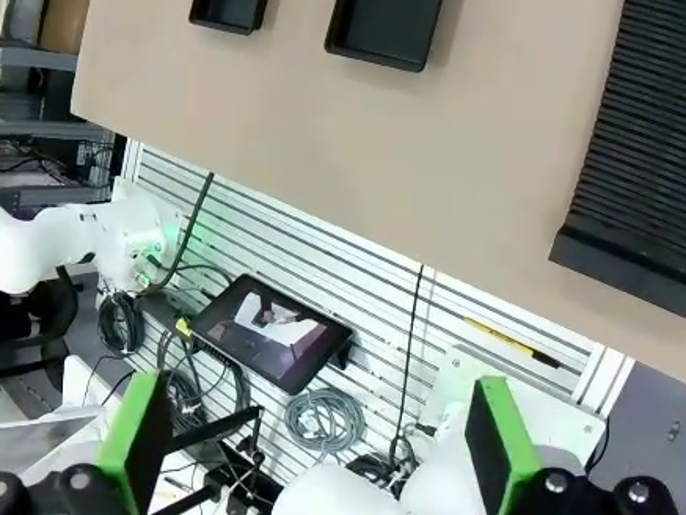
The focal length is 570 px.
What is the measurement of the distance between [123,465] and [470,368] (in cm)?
72.4

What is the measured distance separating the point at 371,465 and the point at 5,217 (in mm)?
735

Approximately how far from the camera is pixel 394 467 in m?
0.851

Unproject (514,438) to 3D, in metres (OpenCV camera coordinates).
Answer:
(0.036, 0.038, 0.110)

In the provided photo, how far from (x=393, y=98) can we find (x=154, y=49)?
1.523 feet

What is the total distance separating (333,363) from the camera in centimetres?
91.5

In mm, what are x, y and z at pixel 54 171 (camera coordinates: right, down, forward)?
(-1334, -388, 2337)

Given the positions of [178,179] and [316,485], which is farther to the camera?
[178,179]

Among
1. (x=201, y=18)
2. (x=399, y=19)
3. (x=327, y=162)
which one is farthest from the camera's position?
(x=201, y=18)

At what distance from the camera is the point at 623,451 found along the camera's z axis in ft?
4.541

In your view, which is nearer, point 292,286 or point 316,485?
point 316,485

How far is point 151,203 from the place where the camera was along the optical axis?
1093mm

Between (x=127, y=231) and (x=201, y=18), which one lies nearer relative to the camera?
(x=201, y=18)

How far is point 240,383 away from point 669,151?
821mm

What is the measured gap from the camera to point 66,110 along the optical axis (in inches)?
87.36

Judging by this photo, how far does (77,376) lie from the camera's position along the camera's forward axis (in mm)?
1312

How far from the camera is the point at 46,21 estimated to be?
1.952 m

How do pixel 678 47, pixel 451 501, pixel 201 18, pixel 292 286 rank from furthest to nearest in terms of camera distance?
pixel 292 286 → pixel 201 18 → pixel 451 501 → pixel 678 47

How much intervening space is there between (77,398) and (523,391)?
1.131 meters

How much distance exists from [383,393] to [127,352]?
65.3cm

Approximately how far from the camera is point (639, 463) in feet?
4.458

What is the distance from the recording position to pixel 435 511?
528mm

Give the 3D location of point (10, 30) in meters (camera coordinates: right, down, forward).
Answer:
(-1.476, -1.003, 2.043)
